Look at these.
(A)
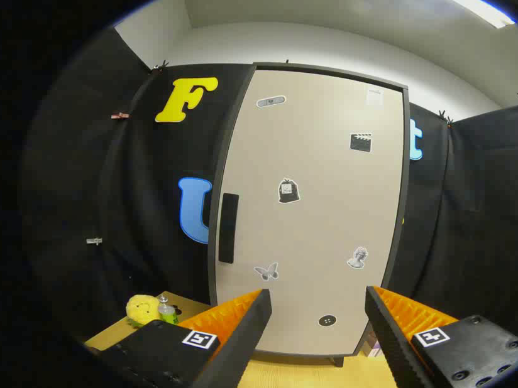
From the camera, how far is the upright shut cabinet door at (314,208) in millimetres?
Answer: 367 millimetres
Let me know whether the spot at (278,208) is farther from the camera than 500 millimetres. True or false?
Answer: False
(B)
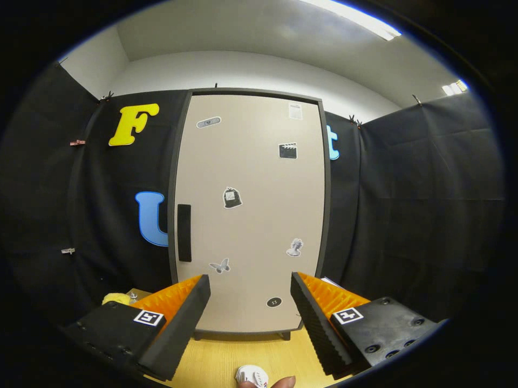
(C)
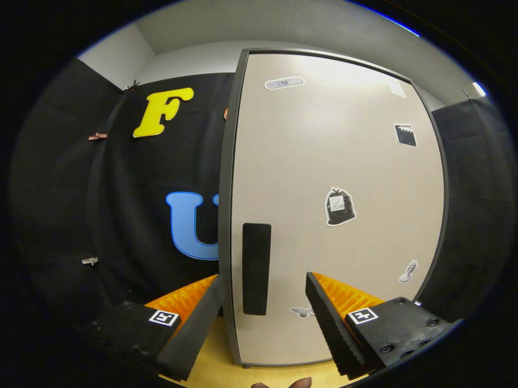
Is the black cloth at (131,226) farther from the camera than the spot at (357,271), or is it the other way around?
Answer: The black cloth at (131,226)
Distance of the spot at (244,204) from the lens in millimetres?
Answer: 207 millimetres
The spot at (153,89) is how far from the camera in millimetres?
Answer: 668 millimetres
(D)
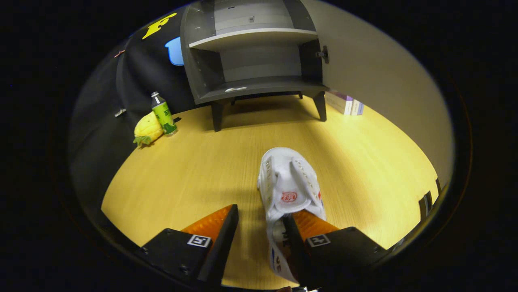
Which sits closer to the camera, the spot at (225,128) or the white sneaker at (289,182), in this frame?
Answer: The white sneaker at (289,182)
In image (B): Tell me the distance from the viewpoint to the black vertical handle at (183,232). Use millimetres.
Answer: 362 millimetres
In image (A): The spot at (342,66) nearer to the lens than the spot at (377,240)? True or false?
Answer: False
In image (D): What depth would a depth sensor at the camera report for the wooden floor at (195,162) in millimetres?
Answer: 289 millimetres
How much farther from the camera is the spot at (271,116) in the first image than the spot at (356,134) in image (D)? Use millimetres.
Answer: 101 millimetres
